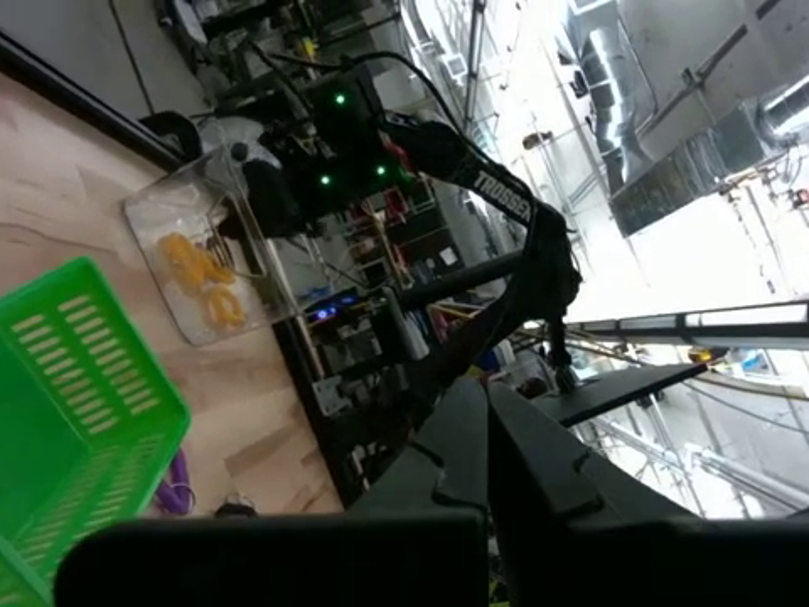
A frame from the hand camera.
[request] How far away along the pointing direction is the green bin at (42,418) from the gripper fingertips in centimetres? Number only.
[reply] 17.1
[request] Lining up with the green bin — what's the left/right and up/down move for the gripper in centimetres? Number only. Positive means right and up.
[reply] -23.7, -10.9
